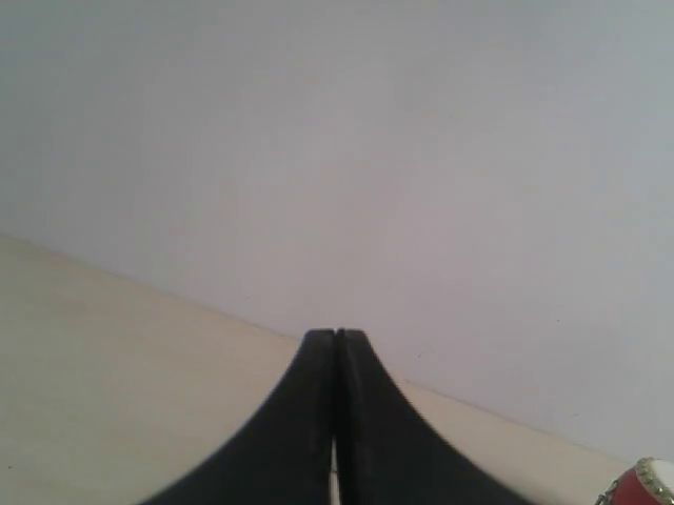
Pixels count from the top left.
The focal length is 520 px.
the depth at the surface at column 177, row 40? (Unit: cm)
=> about 60.8 centimetres
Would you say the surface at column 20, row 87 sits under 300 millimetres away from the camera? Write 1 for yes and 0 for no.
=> 0
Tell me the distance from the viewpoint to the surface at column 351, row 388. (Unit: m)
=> about 0.089 metres
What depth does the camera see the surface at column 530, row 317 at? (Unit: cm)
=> about 70.8 centimetres
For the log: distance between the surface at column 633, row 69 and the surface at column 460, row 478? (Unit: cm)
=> about 68.9 centimetres
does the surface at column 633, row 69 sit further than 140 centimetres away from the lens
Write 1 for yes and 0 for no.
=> 0
